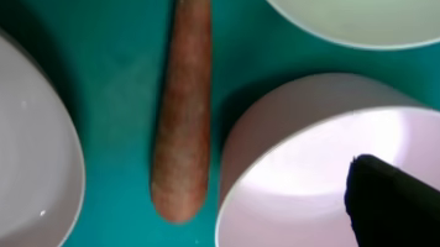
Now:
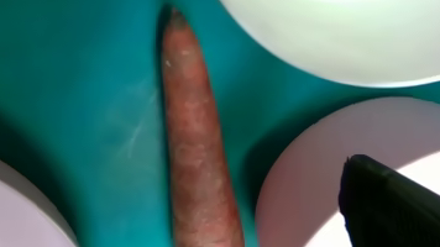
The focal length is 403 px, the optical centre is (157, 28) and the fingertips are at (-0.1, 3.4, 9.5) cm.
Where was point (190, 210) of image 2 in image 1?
[172, 126]
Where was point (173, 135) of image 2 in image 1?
[172, 63]
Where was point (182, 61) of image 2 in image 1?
[193, 1]
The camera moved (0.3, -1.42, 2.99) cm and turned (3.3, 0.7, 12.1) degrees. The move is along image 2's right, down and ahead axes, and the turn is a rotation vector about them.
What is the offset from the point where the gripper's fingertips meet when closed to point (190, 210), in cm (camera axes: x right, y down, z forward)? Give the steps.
Same point in image 1: (172, 126)
Lens distortion: small
With the camera's turn undone = (172, 126) rotated by (-3.3, -0.7, -12.1) degrees = (190, 146)
Parallax in y = 146 - 210 = -64 px
Pixels from centre = 146 - 28 = 118 px
Depth = (focal length * move down - pixels from centre * move ahead) / parallax = (403 * (-1.42) - 118 * 2.99) / (-64) = (-572.26 - 352.82) / (-64) = -925.08 / (-64) = 14.5 cm
Right of the camera = (x - centre x) * depth / focal length = (190 - 157) * 14.5 / 403 = 1.2 cm
Down from the camera = (y - centre y) * depth / focal length = (210 - 28) * 14.5 / 403 = 6.5 cm
From the fingertips = (right, down, depth) - fingertips = (1.2, 6.5, 14.5) - (-0.1, 3.4, 9.5) = (1.3, 3.1, 5.0) cm
Is that point where the fingertips would close? no
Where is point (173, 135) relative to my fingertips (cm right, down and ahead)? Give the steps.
Same point in image 1: (172, 63)
Lens distortion: small
With the camera's turn undone = (172, 63) rotated by (-3.3, -0.7, -12.1) degrees = (177, 83)
Parallax in y = 83 - 135 = -52 px
Pixels from centre = 83 - 28 = 55 px
Depth = (focal length * move down - pixels from centre * move ahead) / parallax = (403 * (-1.42) - 55 * 2.99) / (-52) = (-572.26 - 164.45) / (-52) = -736.71 / (-52) = 14.2 cm
Right of the camera = (x - centre x) * depth / focal length = (173 - 157) * 14.2 / 403 = 0.6 cm
Down from the camera = (y - centre y) * depth / focal length = (135 - 28) * 14.2 / 403 = 3.8 cm
From the fingertips = (right, down, depth) - fingertips = (0.6, 3.8, 14.2) - (-0.1, 3.4, 9.5) = (0.7, 0.4, 4.7) cm
Is that point where the fingertips would close? no
